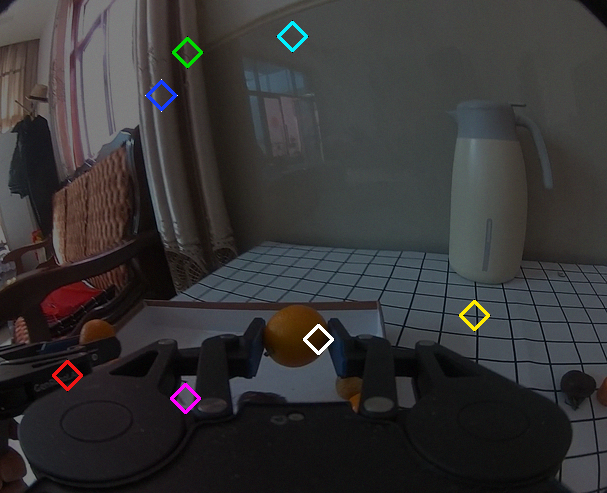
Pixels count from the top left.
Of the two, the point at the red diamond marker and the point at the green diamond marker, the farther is the point at the green diamond marker.
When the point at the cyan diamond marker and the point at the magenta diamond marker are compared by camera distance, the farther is the point at the cyan diamond marker.
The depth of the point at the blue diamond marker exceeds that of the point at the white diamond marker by 39.9 cm.
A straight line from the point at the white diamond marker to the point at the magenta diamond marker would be 19.9 cm long.
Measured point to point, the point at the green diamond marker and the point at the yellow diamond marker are 76.6 cm apart.
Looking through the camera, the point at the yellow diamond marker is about 30.3 cm away.
